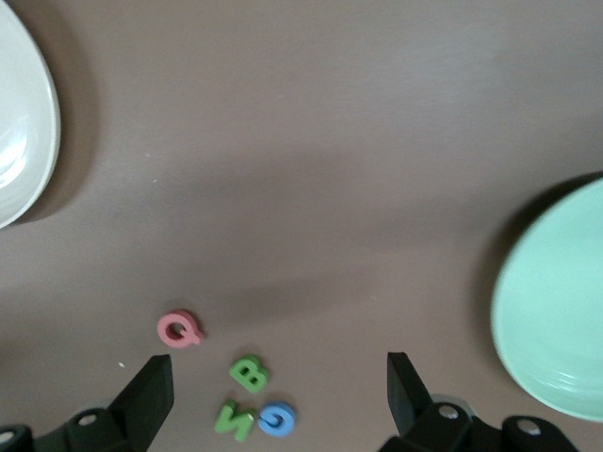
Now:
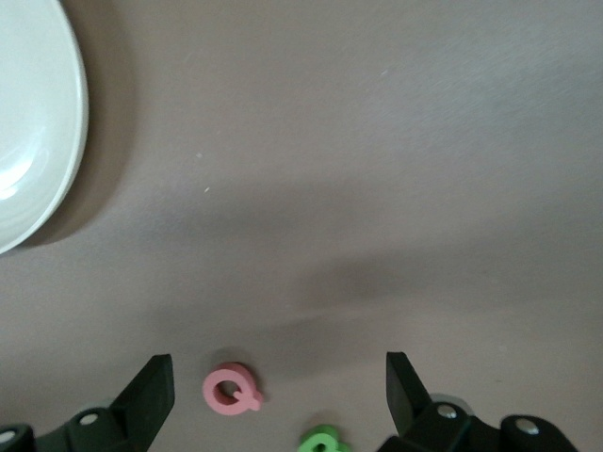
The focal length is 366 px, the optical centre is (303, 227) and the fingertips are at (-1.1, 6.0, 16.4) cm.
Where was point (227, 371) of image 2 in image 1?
[176, 316]
